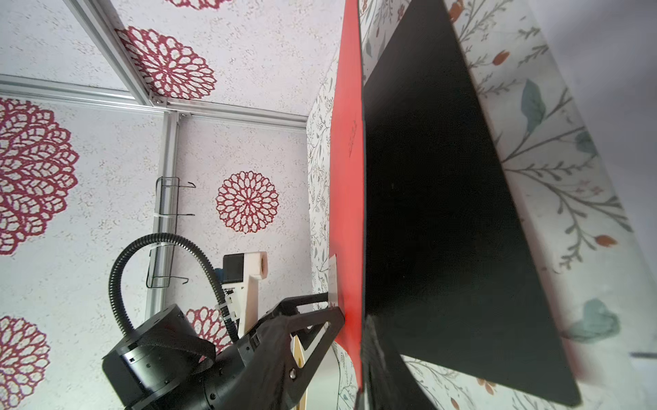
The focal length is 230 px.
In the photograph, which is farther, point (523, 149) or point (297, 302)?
point (297, 302)

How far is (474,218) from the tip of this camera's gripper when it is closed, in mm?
128

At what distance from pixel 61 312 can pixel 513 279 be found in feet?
2.589

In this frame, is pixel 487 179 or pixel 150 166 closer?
pixel 487 179

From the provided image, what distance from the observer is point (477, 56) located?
16.1cm

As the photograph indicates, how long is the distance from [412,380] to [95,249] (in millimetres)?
729

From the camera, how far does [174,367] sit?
223 millimetres

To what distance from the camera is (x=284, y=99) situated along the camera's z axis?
640mm

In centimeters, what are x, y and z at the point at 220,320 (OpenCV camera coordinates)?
(-26.9, 28.7, 58.1)

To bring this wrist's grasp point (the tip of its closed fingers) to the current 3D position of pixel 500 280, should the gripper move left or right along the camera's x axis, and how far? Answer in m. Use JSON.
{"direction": "right", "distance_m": 0.108}

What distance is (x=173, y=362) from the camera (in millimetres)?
223

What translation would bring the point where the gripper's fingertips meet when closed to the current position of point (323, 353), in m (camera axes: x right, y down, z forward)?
(-0.002, 0.083, 0.118)

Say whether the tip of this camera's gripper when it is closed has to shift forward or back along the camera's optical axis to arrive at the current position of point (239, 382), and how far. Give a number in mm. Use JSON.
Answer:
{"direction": "back", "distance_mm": 32}

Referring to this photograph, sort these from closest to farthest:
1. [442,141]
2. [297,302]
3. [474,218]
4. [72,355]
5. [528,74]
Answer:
[528,74] < [474,218] < [442,141] < [297,302] < [72,355]

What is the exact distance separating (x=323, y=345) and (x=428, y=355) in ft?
0.305

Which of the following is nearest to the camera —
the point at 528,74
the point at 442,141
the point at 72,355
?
the point at 528,74

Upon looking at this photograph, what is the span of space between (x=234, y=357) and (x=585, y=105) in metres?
0.324

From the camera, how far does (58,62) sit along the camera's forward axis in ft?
1.595

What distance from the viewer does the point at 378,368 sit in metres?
0.069

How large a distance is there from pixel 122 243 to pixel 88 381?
0.272 m

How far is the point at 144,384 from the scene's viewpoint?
0.708 ft

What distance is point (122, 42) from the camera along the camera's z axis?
0.446 metres

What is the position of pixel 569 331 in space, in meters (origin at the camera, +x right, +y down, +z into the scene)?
(0.121, 0.061, 0.114)

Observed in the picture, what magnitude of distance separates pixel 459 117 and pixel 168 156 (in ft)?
2.154

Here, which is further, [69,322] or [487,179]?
[69,322]

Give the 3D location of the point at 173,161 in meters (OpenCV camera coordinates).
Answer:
(-0.396, -0.093, 0.593)

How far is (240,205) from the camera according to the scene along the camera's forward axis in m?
0.647
